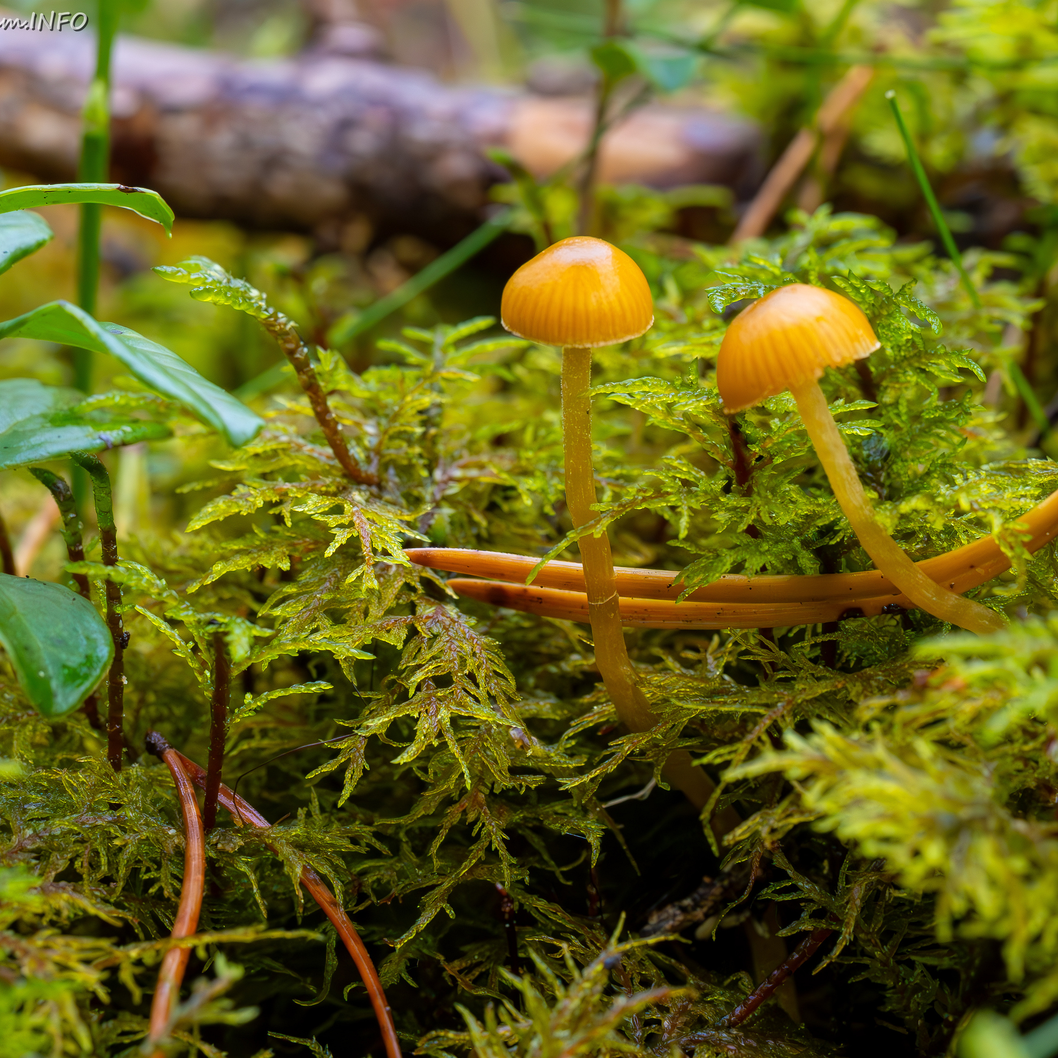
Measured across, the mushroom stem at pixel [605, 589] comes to 0.2 cm.
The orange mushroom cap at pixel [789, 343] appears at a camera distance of 5.7 cm.
